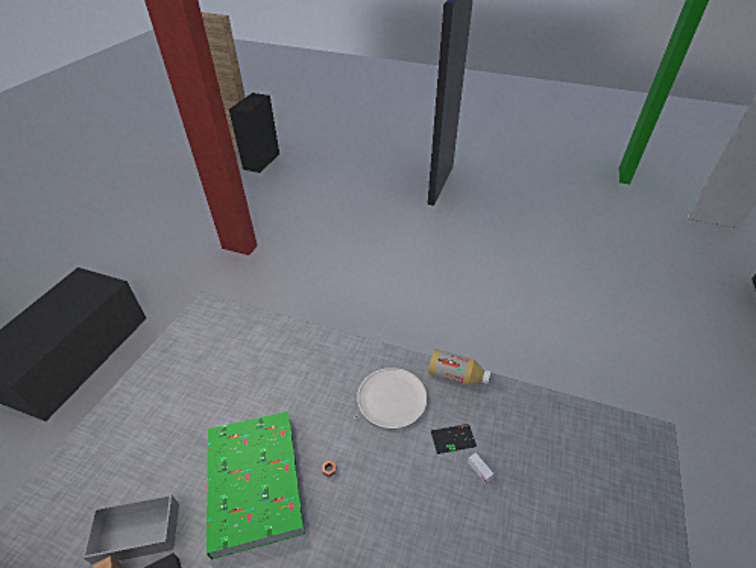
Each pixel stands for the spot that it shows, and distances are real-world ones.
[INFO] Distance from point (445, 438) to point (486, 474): 11.4 cm
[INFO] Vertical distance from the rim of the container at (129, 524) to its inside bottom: 4.1 cm
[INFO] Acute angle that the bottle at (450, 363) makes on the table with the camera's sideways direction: 20°
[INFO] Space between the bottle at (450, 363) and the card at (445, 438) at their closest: 8.9 cm
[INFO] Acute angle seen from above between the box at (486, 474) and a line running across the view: 56°
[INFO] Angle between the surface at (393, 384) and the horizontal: 1°
